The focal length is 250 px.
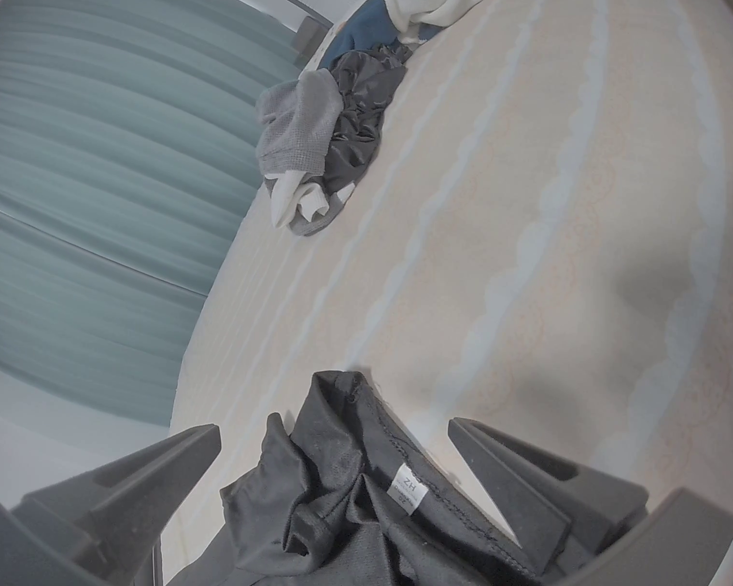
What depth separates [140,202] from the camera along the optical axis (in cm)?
102.9

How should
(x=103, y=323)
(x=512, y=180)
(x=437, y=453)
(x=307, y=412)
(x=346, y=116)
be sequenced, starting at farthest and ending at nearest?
(x=103, y=323)
(x=346, y=116)
(x=307, y=412)
(x=512, y=180)
(x=437, y=453)

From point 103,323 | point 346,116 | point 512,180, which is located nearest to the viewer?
point 512,180

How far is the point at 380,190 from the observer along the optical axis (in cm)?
23.5

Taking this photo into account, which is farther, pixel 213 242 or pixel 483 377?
pixel 213 242

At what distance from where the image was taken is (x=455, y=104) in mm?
192

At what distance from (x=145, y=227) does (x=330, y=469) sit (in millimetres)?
1672

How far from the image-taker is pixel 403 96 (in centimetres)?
27.6

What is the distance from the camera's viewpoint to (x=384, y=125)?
28.5 centimetres

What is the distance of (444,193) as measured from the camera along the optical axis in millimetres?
170

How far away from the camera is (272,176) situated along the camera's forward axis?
0.279 metres

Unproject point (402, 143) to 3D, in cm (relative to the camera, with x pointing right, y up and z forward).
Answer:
(4.1, 15.2, 23.5)

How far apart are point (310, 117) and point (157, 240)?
1518mm

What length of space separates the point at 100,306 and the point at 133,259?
0.477 m

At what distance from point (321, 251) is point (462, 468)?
9.52 inches

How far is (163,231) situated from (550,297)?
5.602 feet

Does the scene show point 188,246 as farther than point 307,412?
Yes

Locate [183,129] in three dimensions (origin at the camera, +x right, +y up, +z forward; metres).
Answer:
(-0.945, 0.903, 0.975)

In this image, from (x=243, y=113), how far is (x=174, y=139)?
40.7cm

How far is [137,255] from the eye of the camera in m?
1.143

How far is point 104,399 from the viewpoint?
4.466ft

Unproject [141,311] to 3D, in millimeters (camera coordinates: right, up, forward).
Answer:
(-1532, -118, 1292)

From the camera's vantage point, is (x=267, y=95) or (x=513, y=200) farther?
(x=267, y=95)
